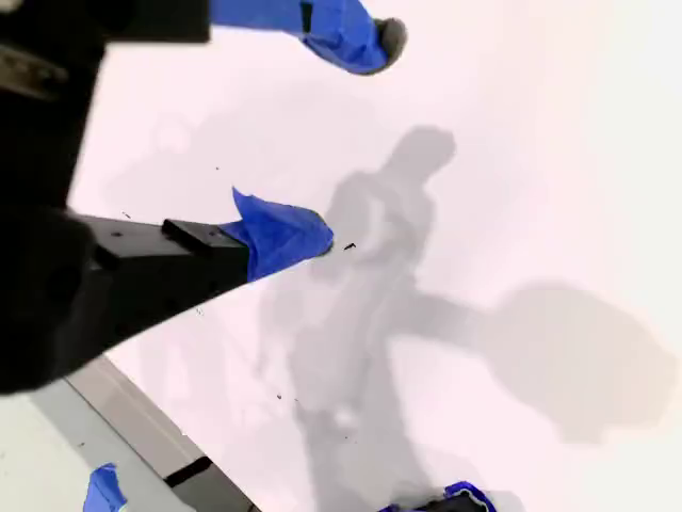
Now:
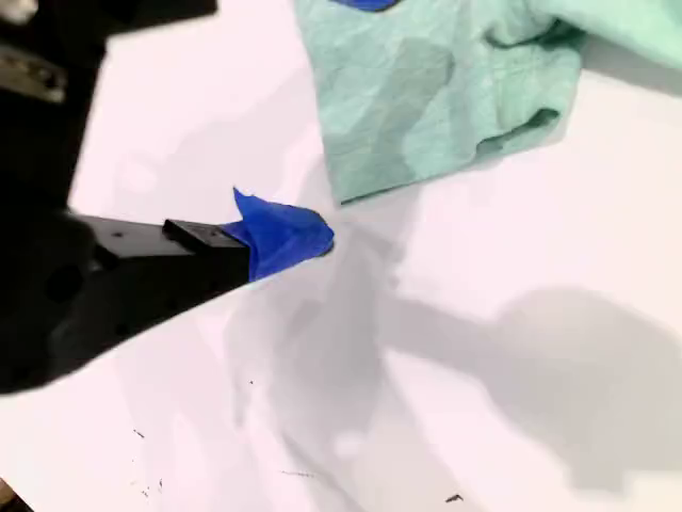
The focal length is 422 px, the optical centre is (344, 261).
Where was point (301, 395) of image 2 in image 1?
[269, 194]
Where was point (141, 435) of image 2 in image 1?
hidden
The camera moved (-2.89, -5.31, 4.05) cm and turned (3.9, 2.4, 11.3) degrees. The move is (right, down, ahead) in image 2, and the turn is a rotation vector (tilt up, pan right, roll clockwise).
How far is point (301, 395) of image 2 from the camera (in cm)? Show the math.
Same point in image 1: (269, 194)
Lens distortion: small
Without the rotation = (269, 194) rotated by (-3.9, -2.4, -11.3) degrees = (242, 240)
Parallax in y = 240 - 395 = -155 px
Pixels from centre = 240 - 261 = -21 px
Depth = (focal length · move down - pixels from centre · move ahead) / parallax = (422 · (-5.31) - (-21) · 4.05) / (-155) = (-2240.82 - (-85.05)) / (-155) = -2155.77 / (-155) = 13.9 cm
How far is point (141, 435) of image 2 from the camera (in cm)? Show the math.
Same point in image 1: hidden, so can't triangulate
Depth ≈ 18.4 cm
